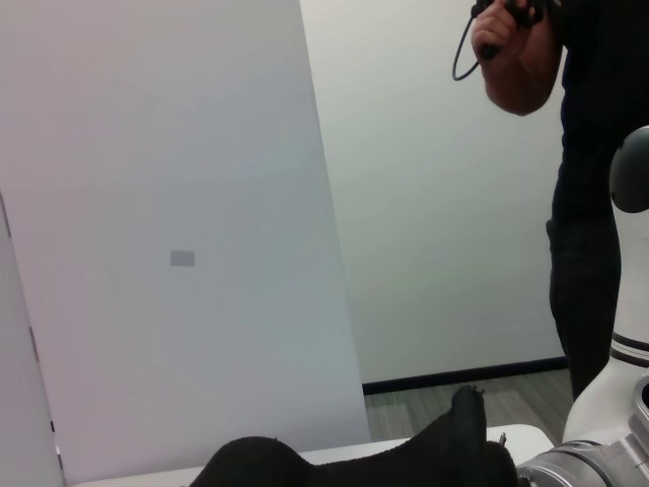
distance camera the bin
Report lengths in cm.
I don't see any bin in this image.
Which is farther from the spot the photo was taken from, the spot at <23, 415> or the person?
the person
